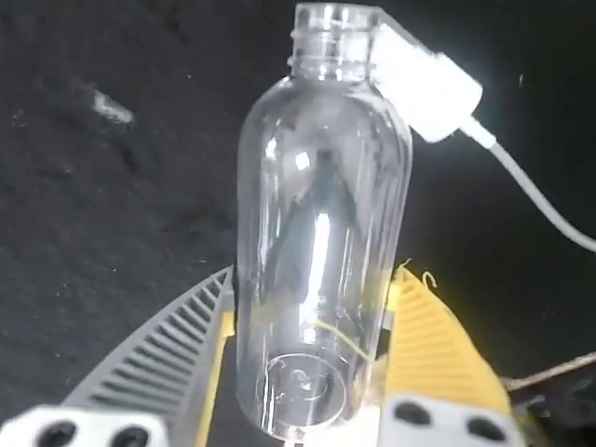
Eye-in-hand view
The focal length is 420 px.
[request] What's the depth of the spot at pixel <558, 329> in this frame, in metres?
[reply] 0.197 m.
[request] Which is the closer of the two, the spot at pixel <281, 22> or the spot at pixel <43, 258>?
[reply] The spot at pixel <281, 22>.
[request] Please report the distance between the lens and the spot at pixel <67, 390>. Give it in metres.
[reply] 0.208 m.
[request] Distance of the spot at pixel <407, 209> from the lens, in metres?
[reply] 0.170 m.
[request] Would you say the spot at pixel <208, 137> sits under 0.07 m away from the camera?
[reply] No.
[request] Straight-line distance, the spot at pixel <208, 137> to the spot at pixel <67, 390>, in metres?
[reply] 0.148 m.
